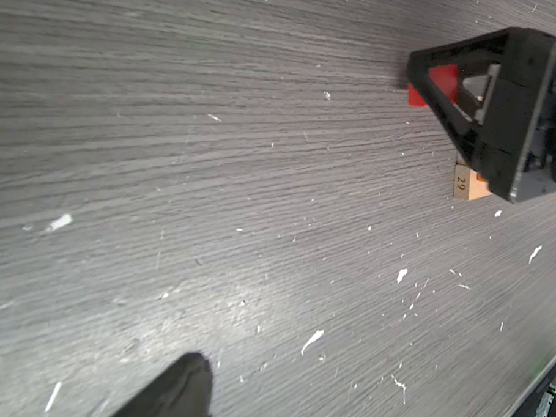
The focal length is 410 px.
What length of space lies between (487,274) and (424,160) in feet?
0.488

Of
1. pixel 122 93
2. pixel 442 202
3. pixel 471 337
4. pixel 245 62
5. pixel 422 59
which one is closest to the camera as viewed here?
pixel 122 93

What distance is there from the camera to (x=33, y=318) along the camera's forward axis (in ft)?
0.560

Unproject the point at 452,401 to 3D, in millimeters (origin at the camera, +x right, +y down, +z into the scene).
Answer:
(149, 154, 346)

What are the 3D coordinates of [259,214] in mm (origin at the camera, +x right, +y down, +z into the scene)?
(-6, 1, 207)

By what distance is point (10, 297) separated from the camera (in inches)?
6.53

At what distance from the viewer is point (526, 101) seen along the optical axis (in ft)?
0.452

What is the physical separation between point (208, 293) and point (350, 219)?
0.083 m

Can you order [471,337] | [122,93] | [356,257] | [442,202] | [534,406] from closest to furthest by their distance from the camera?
[122,93] → [356,257] → [442,202] → [471,337] → [534,406]

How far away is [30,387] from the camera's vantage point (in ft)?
0.575

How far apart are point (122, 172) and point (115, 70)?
0.112 feet

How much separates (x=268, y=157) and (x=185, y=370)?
116 millimetres

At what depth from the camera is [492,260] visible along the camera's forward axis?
1.148ft

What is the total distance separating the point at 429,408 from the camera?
326mm

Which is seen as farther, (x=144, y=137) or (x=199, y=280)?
(x=199, y=280)

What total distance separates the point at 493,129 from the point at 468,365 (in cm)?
27.0

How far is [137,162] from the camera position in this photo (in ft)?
0.573

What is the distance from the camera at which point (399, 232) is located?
0.266 m

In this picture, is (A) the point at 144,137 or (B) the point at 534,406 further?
(B) the point at 534,406

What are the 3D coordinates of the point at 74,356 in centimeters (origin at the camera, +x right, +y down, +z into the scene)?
(-6.5, 4.6, 18.0)

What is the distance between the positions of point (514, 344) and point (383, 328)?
0.229m

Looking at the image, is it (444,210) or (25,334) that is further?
(444,210)

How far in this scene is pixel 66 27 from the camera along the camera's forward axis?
0.154 metres
